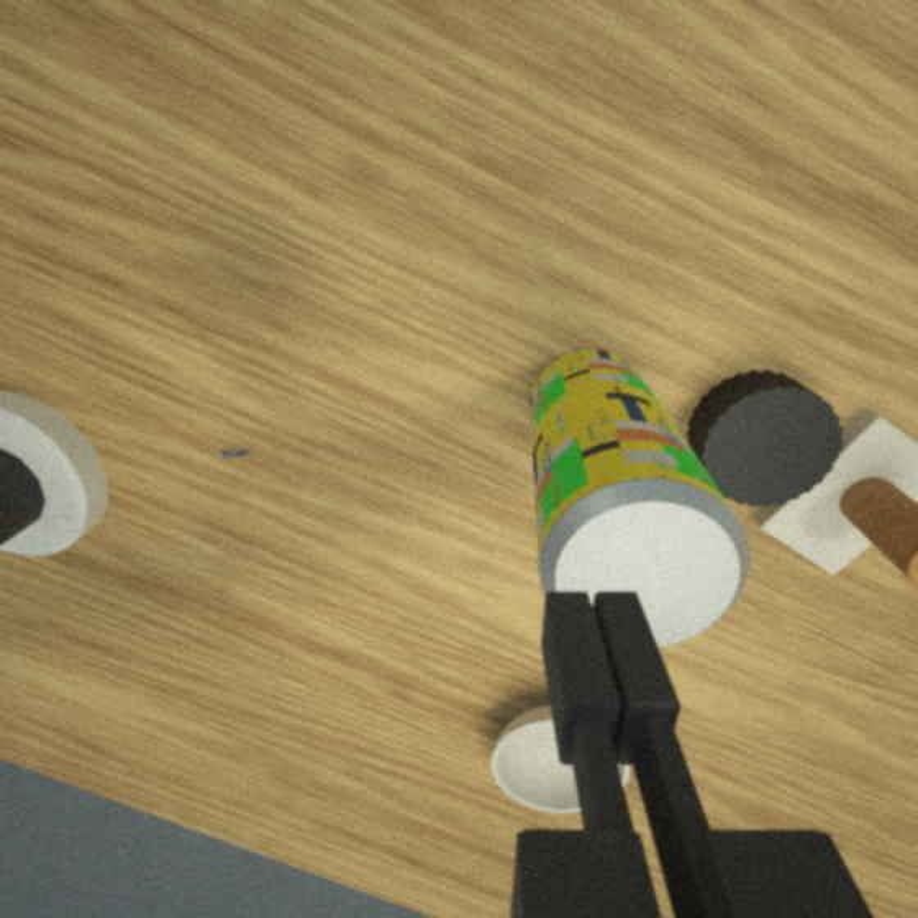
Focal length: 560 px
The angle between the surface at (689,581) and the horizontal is 0 deg.
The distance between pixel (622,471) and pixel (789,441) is 14 cm.
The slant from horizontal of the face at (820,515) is 0 deg.
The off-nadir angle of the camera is 26 deg.
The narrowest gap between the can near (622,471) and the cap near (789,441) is 2 cm.
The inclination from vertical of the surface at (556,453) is 0 deg.
